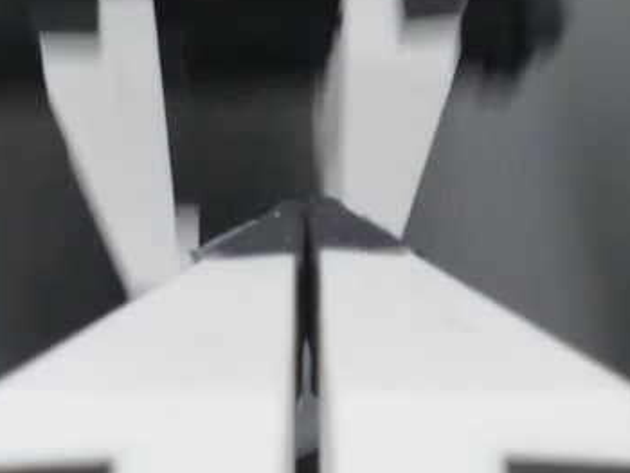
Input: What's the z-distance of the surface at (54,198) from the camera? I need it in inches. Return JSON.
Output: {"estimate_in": 13.7}
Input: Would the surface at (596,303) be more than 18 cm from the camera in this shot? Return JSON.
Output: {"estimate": true}
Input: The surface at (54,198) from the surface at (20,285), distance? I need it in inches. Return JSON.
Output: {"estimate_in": 1.2}
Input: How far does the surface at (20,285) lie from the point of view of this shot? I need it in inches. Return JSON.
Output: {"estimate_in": 13.0}
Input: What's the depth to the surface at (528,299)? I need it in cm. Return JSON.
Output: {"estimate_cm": 33.7}
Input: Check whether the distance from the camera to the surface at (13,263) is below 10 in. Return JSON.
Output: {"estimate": false}
